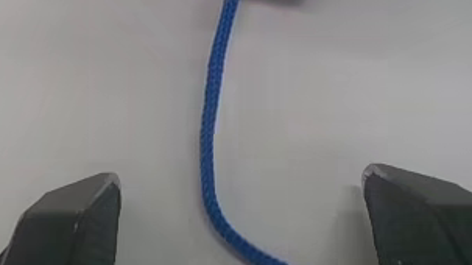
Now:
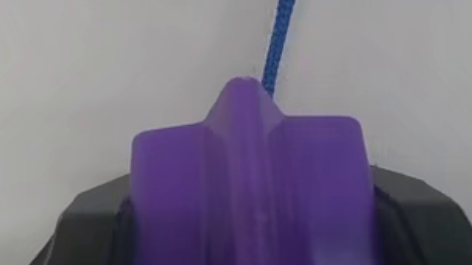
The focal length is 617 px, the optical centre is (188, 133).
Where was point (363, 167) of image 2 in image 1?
moved
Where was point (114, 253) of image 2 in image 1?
on the gripper
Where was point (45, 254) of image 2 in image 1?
on the gripper
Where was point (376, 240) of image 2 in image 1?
on the gripper
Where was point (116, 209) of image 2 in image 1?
on the gripper
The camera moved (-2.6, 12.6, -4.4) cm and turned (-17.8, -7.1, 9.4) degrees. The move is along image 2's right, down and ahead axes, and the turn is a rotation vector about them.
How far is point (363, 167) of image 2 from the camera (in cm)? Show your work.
Match in image 1: it moved, so can't triangulate
Depth ≈ 7.9 cm
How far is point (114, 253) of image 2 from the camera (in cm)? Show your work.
Match in image 1: it moves with the camera, so can't triangulate
Depth ≈ 7.1 cm
